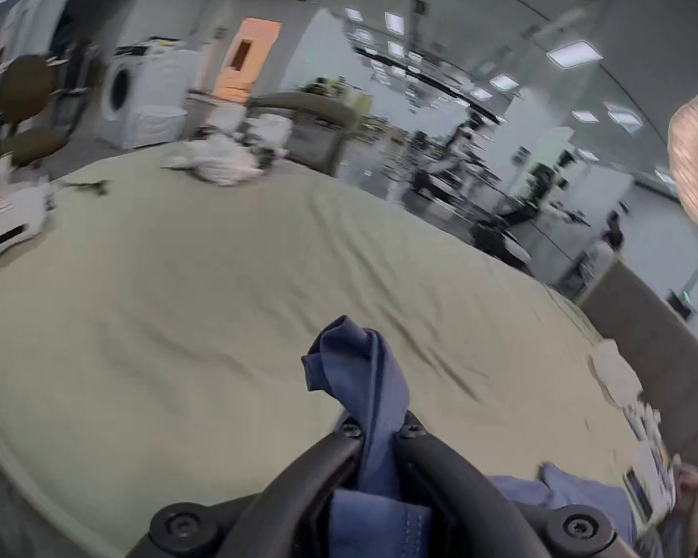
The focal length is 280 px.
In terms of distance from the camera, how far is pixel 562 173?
7.117 ft

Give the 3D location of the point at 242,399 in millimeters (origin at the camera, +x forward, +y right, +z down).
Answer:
(255, -111, 120)

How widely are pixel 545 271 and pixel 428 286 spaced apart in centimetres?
313.0

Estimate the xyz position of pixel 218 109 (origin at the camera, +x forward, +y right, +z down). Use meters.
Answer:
(0.802, -0.474, -0.593)

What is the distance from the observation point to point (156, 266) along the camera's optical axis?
349mm

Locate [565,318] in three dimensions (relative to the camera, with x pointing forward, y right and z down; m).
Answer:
(0.881, 0.863, 0.154)

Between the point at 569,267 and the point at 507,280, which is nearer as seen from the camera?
the point at 507,280

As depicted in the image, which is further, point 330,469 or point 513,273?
point 513,273

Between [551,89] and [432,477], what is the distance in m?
7.167

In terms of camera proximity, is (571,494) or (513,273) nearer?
(571,494)

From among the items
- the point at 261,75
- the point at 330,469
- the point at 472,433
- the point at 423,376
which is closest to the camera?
the point at 330,469

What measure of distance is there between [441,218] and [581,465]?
3418 mm

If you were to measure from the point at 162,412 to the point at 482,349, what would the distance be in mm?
524

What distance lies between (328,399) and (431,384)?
160 millimetres

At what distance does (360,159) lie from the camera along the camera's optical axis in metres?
4.791

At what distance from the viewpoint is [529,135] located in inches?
181.23

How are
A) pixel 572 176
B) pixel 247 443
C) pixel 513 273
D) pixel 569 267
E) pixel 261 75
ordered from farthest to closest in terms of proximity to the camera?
pixel 261 75
pixel 572 176
pixel 569 267
pixel 513 273
pixel 247 443

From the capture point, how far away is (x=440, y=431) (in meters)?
0.304

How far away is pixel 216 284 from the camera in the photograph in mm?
371

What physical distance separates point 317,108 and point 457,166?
2.982 metres

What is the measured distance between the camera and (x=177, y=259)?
0.378 meters

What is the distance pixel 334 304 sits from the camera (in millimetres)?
434

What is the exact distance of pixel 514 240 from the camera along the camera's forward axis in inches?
107.11
